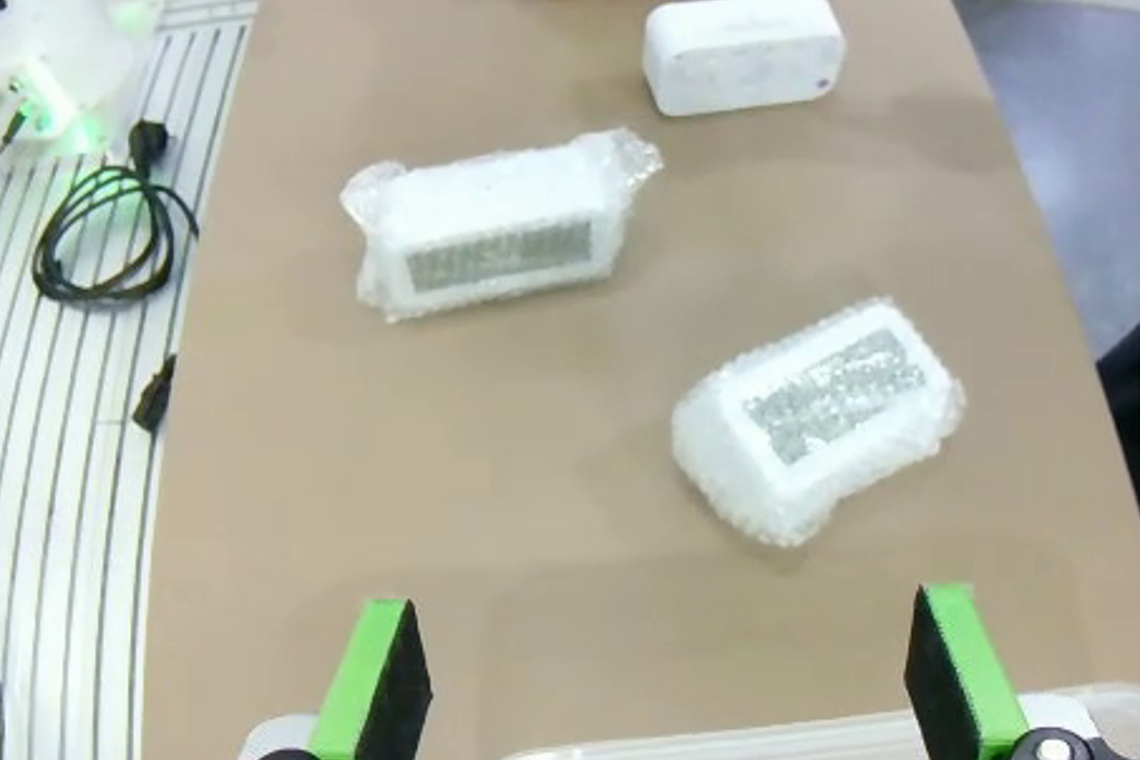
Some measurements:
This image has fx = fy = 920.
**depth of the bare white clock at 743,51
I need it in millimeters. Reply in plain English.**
Along the camera's viewing axis, the bare white clock at 743,51 is 597 millimeters out.

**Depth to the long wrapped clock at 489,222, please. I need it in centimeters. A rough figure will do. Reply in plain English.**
From the lens, the long wrapped clock at 489,222 is about 50 centimeters away.

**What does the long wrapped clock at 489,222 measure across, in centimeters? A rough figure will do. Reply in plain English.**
The width of the long wrapped clock at 489,222 is 9 centimeters.

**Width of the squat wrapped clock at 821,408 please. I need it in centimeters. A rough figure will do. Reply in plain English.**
A gripper closing on the squat wrapped clock at 821,408 needs an opening of about 9 centimeters.

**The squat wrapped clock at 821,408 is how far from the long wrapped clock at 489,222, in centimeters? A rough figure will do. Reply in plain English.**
The actual distance between the long wrapped clock at 489,222 and the squat wrapped clock at 821,408 is close to 21 centimeters.

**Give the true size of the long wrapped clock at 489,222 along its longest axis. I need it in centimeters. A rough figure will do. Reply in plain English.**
The actual length of the long wrapped clock at 489,222 is close to 15 centimeters.

